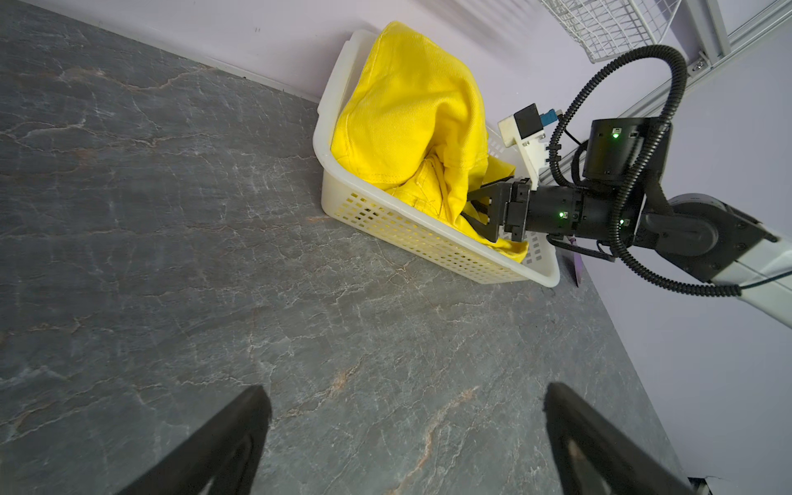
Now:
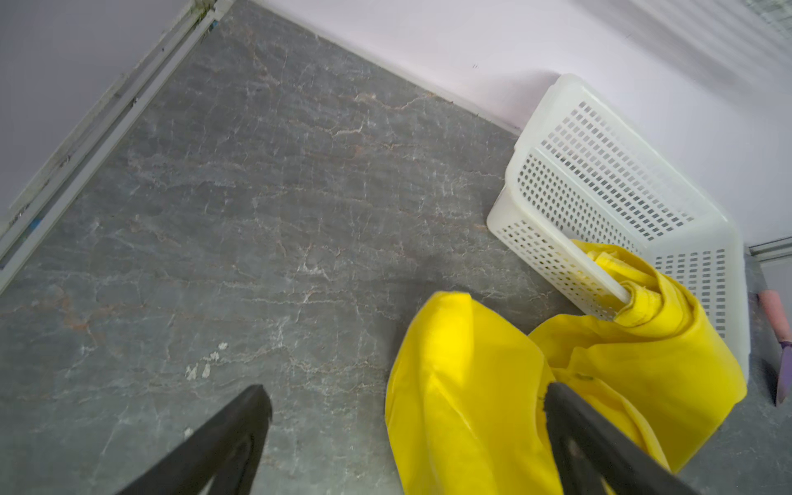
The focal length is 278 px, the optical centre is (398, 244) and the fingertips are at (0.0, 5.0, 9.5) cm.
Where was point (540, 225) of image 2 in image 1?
[368, 193]
